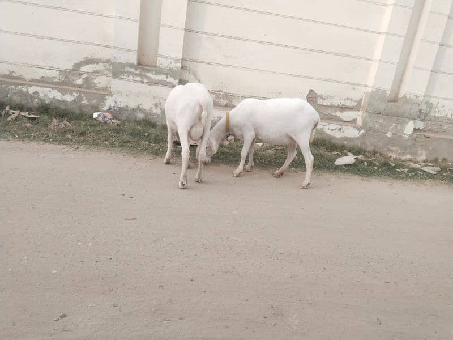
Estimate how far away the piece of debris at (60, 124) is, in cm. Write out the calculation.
Endpoints: (49, 125), (72, 125)
True span ≈ 37.1 cm
Span in pixels = 72 − 49 = 23 px
Focal length ≈ 350 px
Depth = focal length × true span ÷ span in pixels = 350 × 37.1 ÷ 23 = 564.6 cm
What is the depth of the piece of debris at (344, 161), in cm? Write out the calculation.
Endpoints: (333, 162), (355, 160)
True span ≈ 37.9 cm
Span in pixels = √((355 − 333)² + (162 − 160)²) = 22 px
Depth = focal length × true span ÷ span in pixels = 350 × 37.9 ÷ 22 = 603.0 cm
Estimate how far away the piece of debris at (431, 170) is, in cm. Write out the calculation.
Endpoints: (421, 167), (437, 171)
True span ≈ 31.7 cm
Span in pixels = √((437 − 421)² + (171 − 167)²) = 16 px
Depth = focal length × true span ÷ span in pixels = 350 × 31.7 ÷ 16 = 693.4 cm
